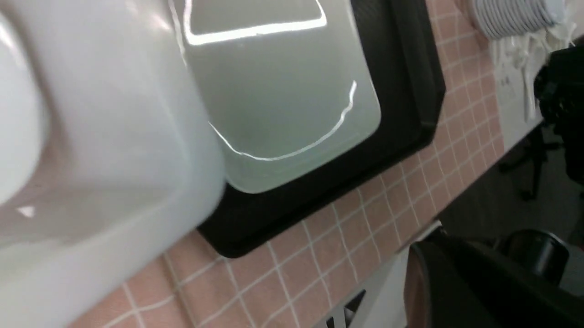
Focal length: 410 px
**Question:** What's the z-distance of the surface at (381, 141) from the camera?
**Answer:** 0.528 meters.

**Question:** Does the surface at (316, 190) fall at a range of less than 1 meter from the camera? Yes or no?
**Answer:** Yes.

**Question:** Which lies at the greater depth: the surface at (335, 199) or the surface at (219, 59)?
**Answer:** The surface at (335, 199).

